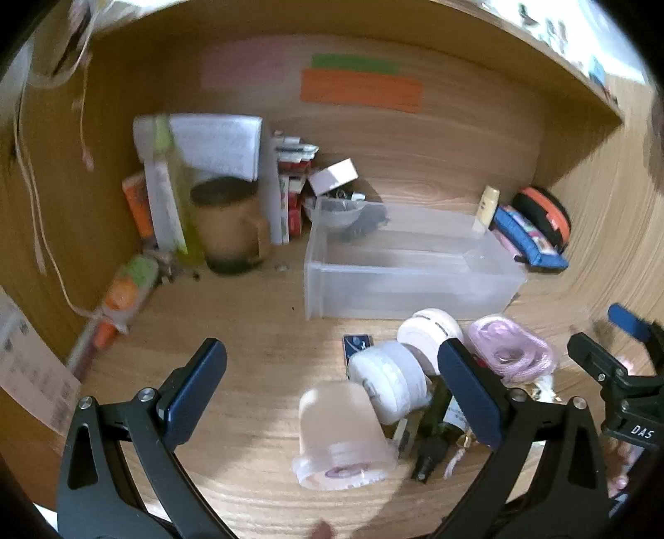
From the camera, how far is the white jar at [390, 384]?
Measured from the camera, the white jar at [390, 384] is 6.2 inches away.
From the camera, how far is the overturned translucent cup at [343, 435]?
Measured from the camera, the overturned translucent cup at [343, 435] is 4.9 inches away.
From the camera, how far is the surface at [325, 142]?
Measured from the camera, the surface at [325, 142] is 15.9 inches away.
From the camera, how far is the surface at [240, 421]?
Measured from the camera, the surface at [240, 421] is 7.0 inches away.
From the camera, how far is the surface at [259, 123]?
Measured from the camera, the surface at [259, 123] is 8.6 inches away.
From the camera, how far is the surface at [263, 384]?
Measured from the camera, the surface at [263, 384] is 8.2 inches away.
